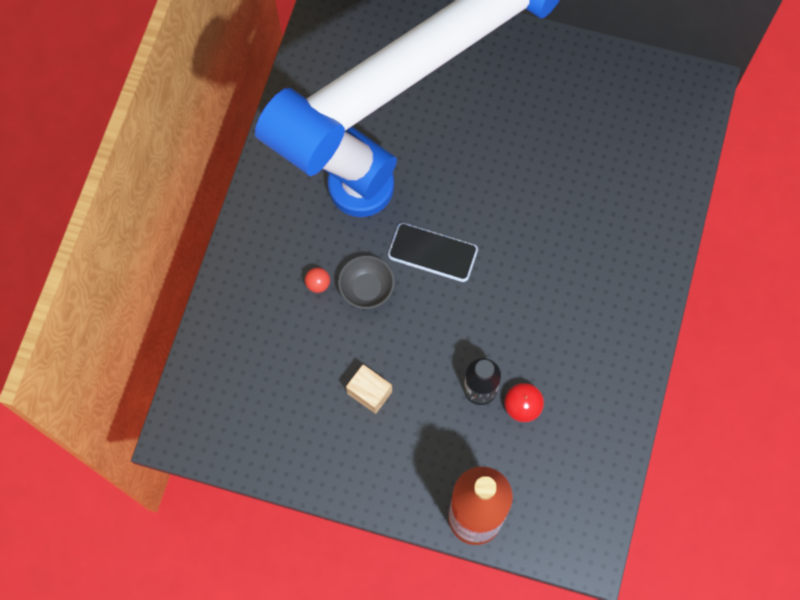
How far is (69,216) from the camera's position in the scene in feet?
9.903

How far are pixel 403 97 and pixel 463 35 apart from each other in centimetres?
43.1

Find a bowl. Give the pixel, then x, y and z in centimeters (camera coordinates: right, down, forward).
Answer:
[366, 282], at (-5.9, -3.1, 218.5)

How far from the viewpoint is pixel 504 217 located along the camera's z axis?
7.297 feet

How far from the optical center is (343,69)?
231.8cm

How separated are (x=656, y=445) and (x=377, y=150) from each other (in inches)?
43.92

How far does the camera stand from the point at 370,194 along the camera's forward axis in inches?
84.18

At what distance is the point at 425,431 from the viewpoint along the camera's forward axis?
2.107 metres

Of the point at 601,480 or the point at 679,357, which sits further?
the point at 679,357

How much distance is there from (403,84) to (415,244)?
416 millimetres

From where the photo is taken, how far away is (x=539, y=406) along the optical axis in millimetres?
2068

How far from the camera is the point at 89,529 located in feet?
9.143

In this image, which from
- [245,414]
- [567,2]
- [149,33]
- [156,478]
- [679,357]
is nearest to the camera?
[149,33]

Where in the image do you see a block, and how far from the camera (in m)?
[369, 389], 2.078 m

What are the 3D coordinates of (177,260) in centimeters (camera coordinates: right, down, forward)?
(-43.1, -7.6, 241.7)

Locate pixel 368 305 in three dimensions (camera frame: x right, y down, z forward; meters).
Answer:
(-0.054, 0.010, 2.159)

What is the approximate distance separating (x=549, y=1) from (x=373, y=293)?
582 mm

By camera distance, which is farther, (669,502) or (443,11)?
(669,502)

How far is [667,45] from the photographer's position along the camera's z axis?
2311 millimetres
